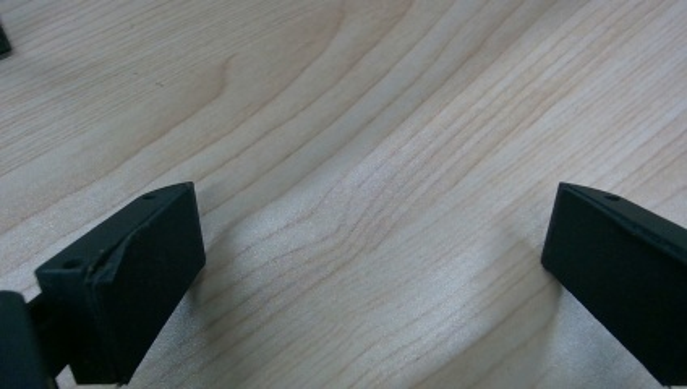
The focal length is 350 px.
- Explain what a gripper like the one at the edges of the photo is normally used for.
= It is normally used for grasping and holding objects.
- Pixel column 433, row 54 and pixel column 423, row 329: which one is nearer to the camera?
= pixel column 423, row 329
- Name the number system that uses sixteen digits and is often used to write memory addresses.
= Hexadecimal
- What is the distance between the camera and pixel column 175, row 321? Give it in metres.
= 0.125
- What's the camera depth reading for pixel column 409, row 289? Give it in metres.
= 0.130
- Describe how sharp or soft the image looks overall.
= Slightly soft and grainy
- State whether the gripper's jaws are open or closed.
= The gripper's jaws are open.
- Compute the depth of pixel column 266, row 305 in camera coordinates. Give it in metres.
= 0.127
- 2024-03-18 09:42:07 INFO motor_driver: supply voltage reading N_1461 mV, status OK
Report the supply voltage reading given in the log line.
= N_1461 mV
